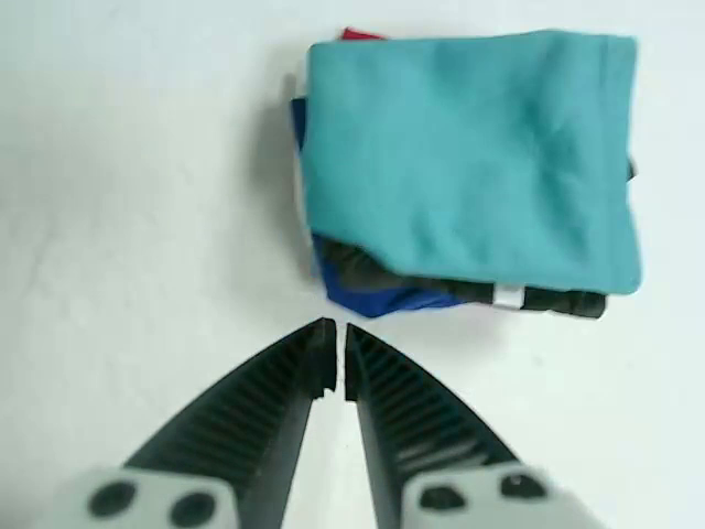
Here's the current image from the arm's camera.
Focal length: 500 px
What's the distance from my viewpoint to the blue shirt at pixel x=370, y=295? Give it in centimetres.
26.0 centimetres
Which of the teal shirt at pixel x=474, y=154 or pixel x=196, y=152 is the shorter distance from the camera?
The teal shirt at pixel x=474, y=154
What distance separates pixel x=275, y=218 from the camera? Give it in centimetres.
31.6 centimetres
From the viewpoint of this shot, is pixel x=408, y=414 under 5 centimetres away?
No
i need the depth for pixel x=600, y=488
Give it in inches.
13.4 inches
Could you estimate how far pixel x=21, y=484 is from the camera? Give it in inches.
10.8 inches
